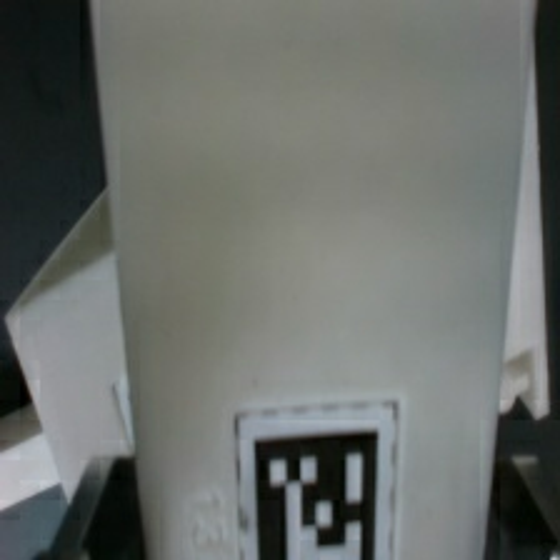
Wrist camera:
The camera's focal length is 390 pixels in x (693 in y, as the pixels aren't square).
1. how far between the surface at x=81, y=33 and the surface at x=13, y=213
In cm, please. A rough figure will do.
7
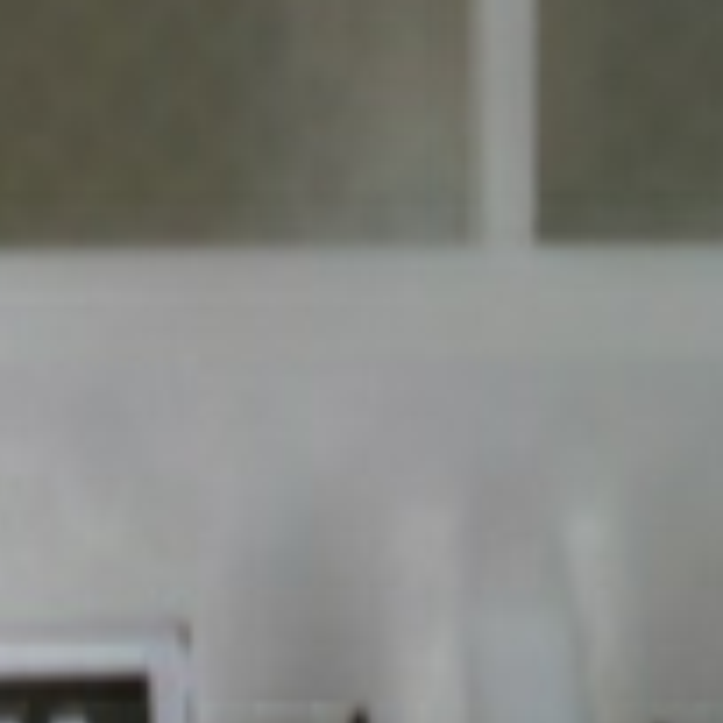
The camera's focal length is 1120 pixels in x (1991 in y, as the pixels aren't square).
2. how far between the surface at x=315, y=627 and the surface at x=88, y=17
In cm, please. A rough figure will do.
6
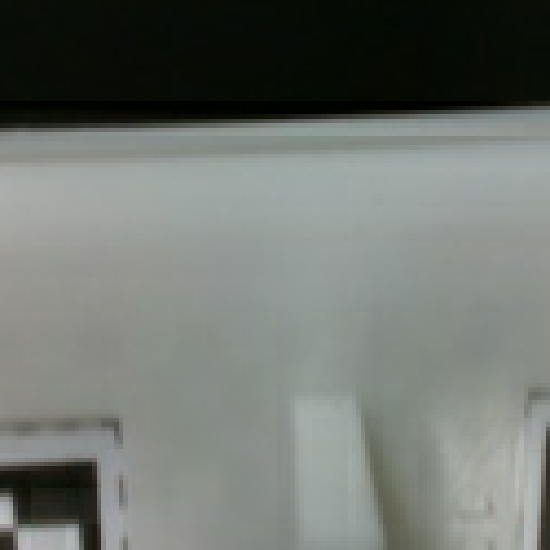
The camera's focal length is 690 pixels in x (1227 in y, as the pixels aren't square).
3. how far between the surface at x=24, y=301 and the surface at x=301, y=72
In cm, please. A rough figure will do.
6
